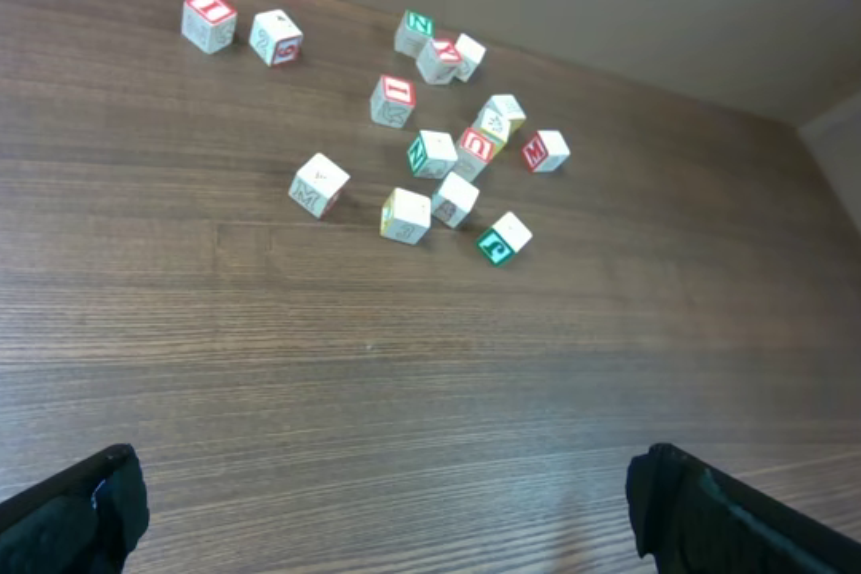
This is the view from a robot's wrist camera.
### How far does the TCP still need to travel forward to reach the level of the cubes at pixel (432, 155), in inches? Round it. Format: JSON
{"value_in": 14}

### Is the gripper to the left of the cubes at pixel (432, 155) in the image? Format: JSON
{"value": true}

